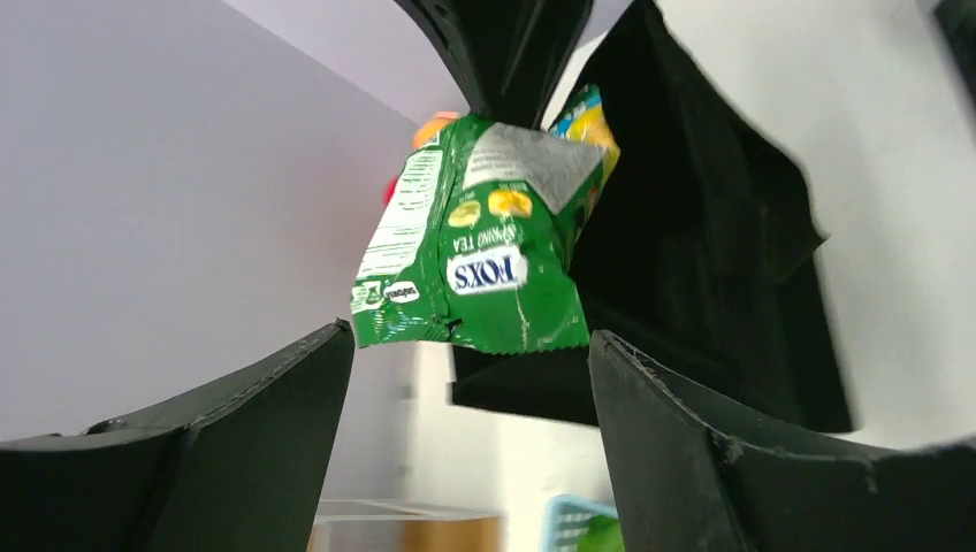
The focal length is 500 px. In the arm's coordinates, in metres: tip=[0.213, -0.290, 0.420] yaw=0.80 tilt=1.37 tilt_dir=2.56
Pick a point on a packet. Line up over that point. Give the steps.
Packet: pixel (483, 246)
Going straight down, the gripper lands at: (798, 445)
Gap right in the picture ≈ -0.010 m
Gap up in the picture ≈ 0.042 m
Picture right, in the arm's axes = (cos(yaw), sin(yaw)) = (cos(0.80), sin(0.80)) = (0.697, 0.717)
Picture up, in the arm's axes = (-sin(yaw), cos(yaw)) = (-0.717, 0.697)
Move = gap right × picture right + gap up × picture up = -0.010 × (0.697, 0.717) + 0.042 × (-0.717, 0.697) = (-0.037, 0.022) m
Target = tip + move = (0.213, -0.290) + (-0.037, 0.022) = (0.176, -0.268) m
Distance to move = √((-0.037)² + 0.022²) = 0.043 m
Lined up before moving (within 0.02 m)? 0.043 ≥ 0.02, so no
